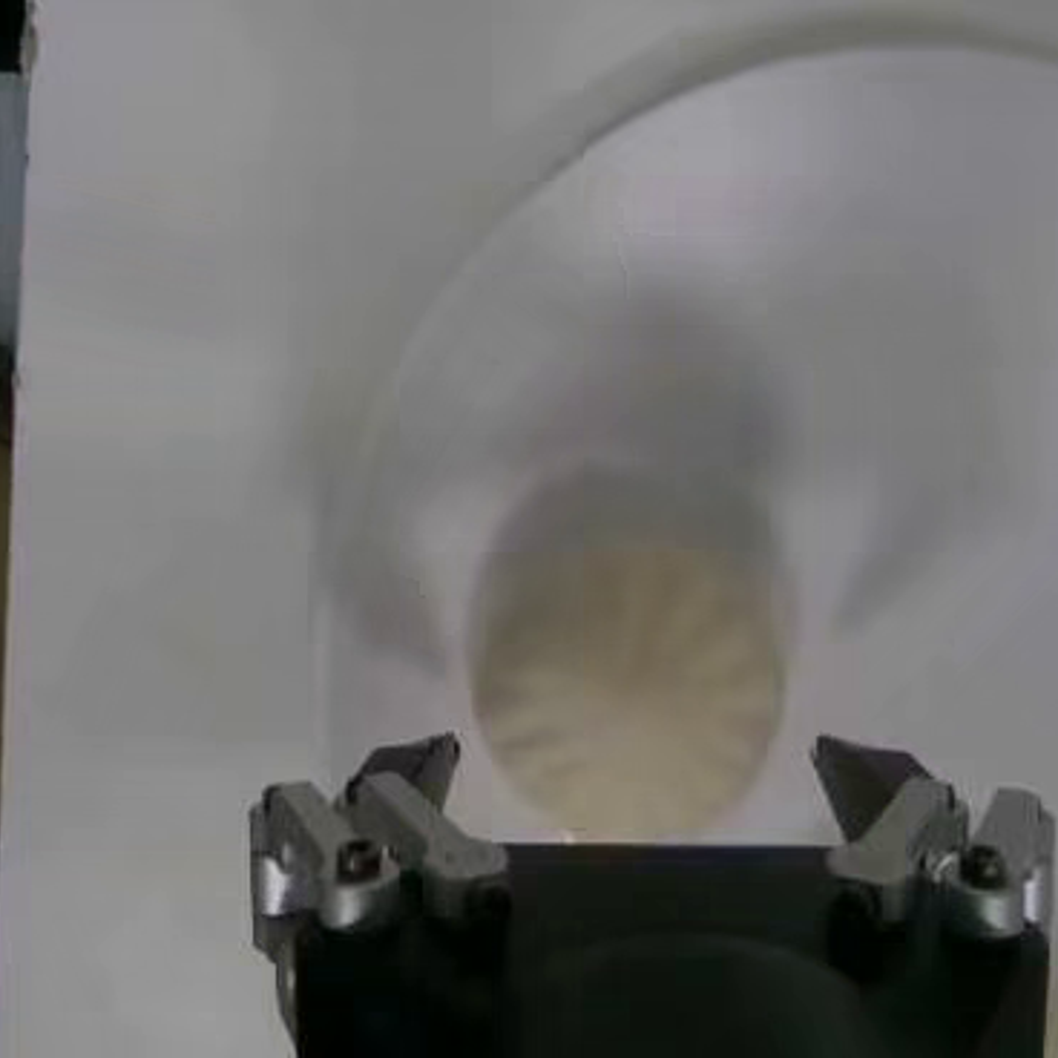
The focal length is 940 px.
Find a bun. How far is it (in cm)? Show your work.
Position in the image: (622, 654)
Edges: (475, 691), (780, 691)
Size in pixels = 780 − 475 = 305 px
Actual size ≈ 8.7 cm
Depth = focal length × actual size / size in pixels = 940 × 8.7 / 305 = 26.8 cm
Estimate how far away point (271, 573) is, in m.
0.262
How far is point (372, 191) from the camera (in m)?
0.260
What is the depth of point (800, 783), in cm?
27.3
